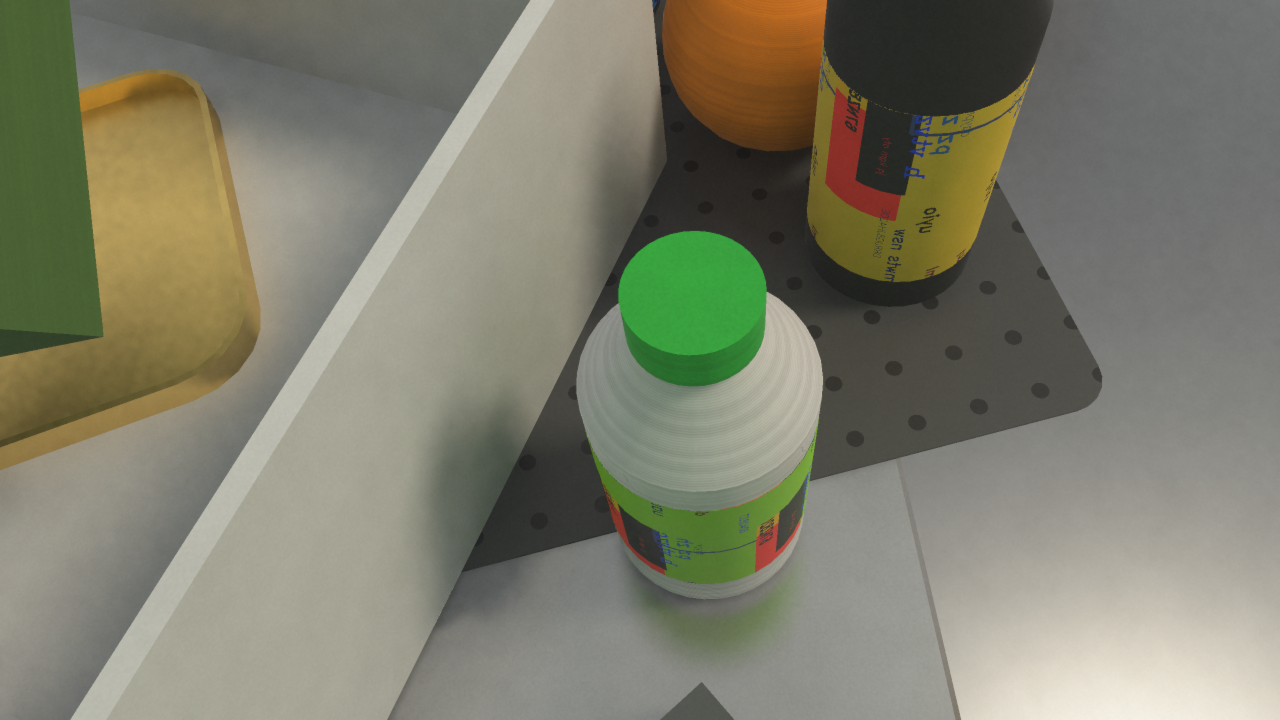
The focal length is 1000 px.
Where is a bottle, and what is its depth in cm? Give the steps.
Pixel: (702, 416)
Endpoints: (577, 396), (816, 432)
Apparent size = sqrt((816 - 577)^2 + (432 - 396)^2) = 242 px
Physical size ≈ 5.5 cm
Distance = focal length * physical size / apparent size = 1000 * 5.5 / 242 = 22.7 cm
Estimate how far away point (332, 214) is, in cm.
37.2
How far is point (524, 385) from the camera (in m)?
0.306
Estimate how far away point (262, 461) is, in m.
0.191
